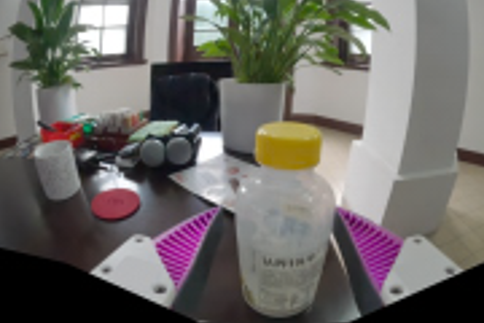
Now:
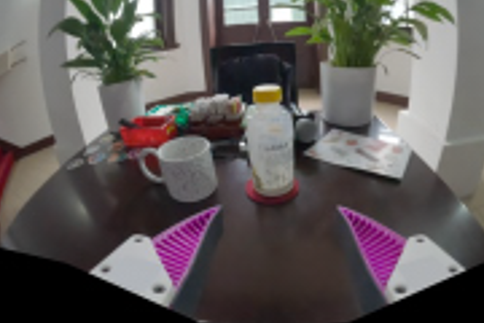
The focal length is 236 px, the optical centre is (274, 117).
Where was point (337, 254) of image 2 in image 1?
hidden
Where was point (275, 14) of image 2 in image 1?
hidden
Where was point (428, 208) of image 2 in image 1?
hidden
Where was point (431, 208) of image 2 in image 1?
hidden
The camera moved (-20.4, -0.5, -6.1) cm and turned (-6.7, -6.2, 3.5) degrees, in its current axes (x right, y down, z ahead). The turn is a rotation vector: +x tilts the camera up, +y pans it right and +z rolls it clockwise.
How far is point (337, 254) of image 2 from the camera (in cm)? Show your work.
In image 1: hidden, so can't triangulate
Depth by eye ≈ 24.3 cm
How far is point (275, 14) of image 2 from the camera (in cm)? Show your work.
In image 1: hidden, so can't triangulate
Depth by eye ≈ 344.7 cm
